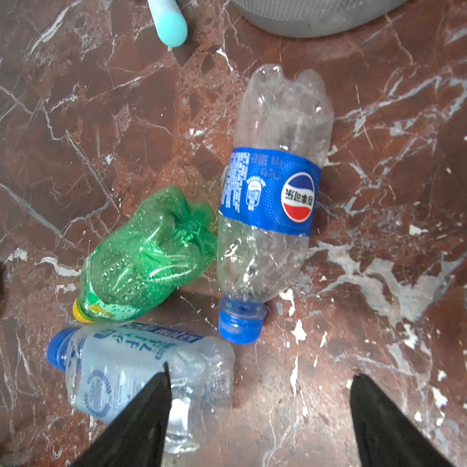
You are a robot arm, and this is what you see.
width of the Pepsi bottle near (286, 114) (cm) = 6
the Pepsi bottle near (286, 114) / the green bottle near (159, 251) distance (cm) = 10
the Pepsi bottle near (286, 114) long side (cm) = 15
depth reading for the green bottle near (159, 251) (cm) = 16
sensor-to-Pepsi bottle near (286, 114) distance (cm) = 14
